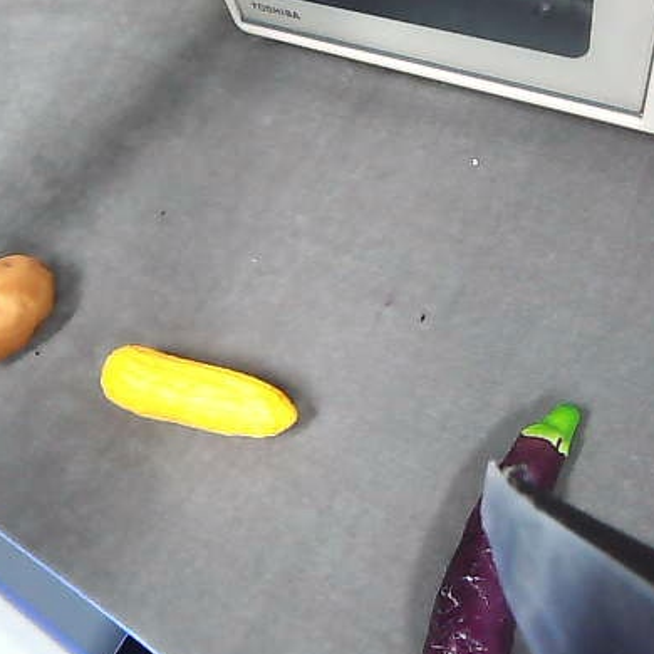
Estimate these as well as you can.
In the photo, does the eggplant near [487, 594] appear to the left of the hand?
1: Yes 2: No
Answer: 2
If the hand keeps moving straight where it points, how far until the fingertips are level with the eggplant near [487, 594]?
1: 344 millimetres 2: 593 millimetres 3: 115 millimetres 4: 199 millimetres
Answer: 4
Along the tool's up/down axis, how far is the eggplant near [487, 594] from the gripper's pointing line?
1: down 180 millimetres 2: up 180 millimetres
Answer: 1
